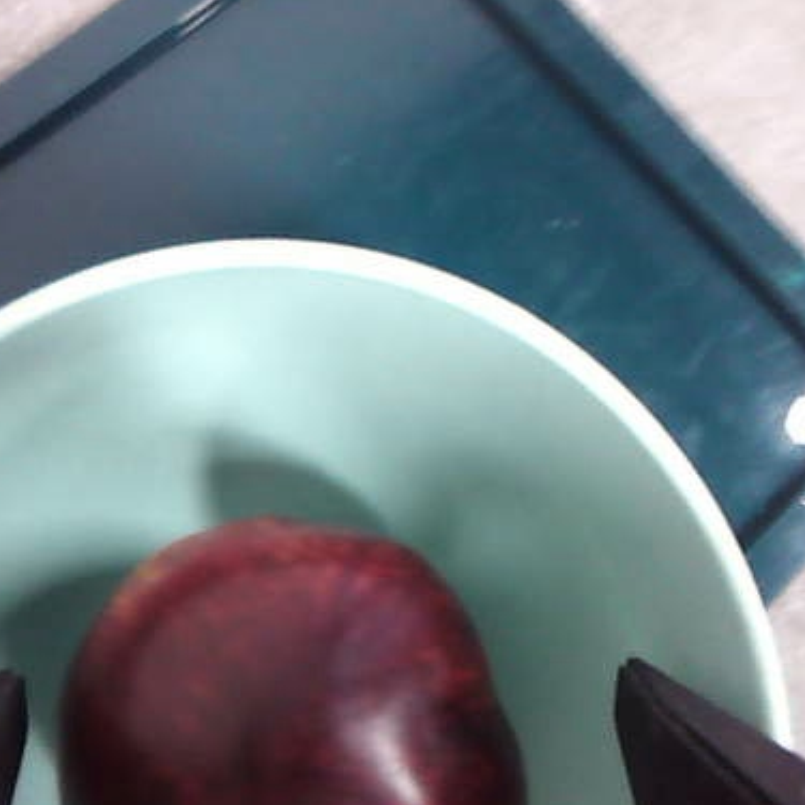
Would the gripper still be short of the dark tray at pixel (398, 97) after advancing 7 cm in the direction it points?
yes
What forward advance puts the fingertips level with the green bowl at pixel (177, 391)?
approx. 3.4 cm
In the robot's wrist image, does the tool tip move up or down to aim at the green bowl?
up
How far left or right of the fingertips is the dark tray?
right 1.3 cm
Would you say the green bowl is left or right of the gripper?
left
